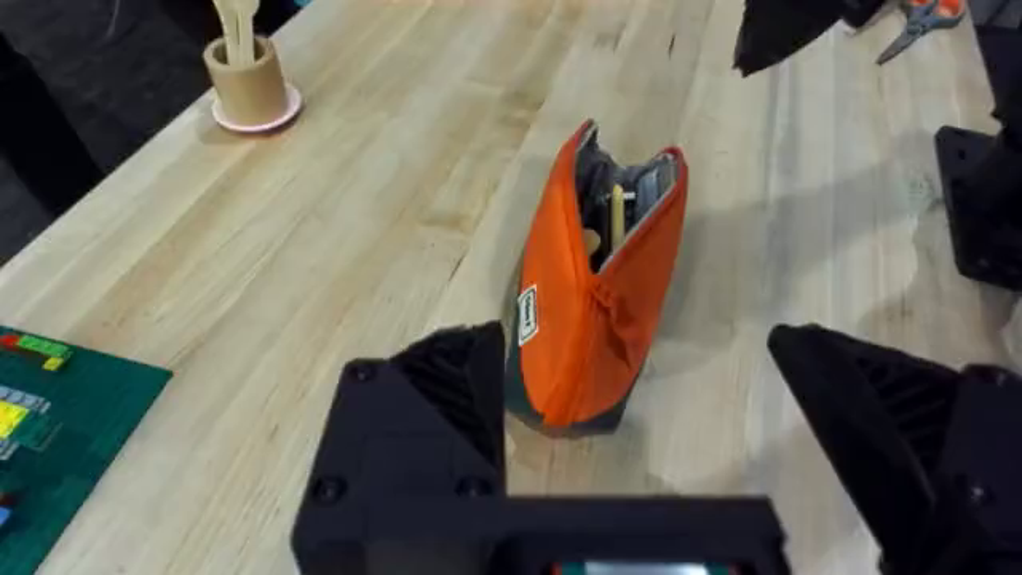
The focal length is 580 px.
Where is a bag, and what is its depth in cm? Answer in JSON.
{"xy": [591, 294], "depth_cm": 32.1}
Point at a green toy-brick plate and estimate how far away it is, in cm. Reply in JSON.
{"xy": [101, 390], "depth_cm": 37.4}
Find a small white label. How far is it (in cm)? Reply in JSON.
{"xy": [527, 301], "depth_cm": 37.9}
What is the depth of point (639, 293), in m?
0.35
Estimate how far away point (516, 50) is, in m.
0.65
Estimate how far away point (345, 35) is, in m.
0.65
